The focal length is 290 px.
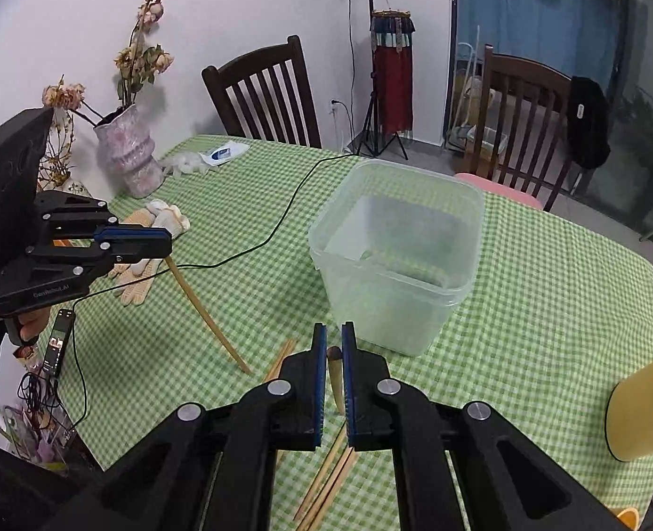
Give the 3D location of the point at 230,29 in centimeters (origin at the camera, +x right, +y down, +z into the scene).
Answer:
(-35.6, -84.9, 75.1)

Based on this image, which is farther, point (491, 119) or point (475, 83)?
point (491, 119)

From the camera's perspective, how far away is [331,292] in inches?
12.43

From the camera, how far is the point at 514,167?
169.0 cm

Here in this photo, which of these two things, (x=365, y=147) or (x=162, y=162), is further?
(x=365, y=147)

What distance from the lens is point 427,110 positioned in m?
1.649

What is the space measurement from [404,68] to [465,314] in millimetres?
1485

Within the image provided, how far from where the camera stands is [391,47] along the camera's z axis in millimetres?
1184

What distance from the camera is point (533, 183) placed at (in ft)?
5.345

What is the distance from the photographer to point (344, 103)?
5.282 ft

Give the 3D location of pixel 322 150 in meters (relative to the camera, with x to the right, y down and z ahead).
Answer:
(-0.011, -0.276, 0.662)

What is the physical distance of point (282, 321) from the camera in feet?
1.324

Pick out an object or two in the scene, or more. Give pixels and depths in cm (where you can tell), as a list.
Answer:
- pink vase [124, 157]: 54.4 cm
- phone [59, 340]
- cloth [540, 321]: 34.1 cm

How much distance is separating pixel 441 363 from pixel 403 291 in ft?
0.548

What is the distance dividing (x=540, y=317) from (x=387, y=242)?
268 mm

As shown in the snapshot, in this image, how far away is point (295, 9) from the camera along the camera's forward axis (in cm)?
93.2

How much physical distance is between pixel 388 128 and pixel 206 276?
5.065 feet

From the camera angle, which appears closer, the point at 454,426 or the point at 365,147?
the point at 454,426
